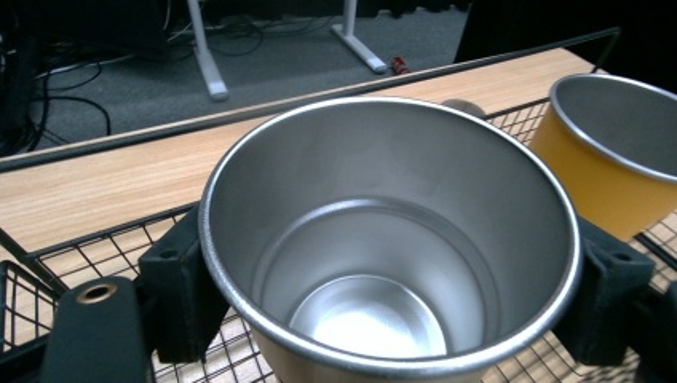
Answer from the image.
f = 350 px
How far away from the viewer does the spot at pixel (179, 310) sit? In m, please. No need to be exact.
0.07 m

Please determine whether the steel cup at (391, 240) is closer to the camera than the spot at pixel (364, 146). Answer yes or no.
no

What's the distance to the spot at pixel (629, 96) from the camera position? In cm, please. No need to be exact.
20 cm

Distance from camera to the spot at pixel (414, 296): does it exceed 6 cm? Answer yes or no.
yes

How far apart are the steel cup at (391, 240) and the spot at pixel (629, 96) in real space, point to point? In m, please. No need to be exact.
0.17 m

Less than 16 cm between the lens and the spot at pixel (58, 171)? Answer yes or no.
no

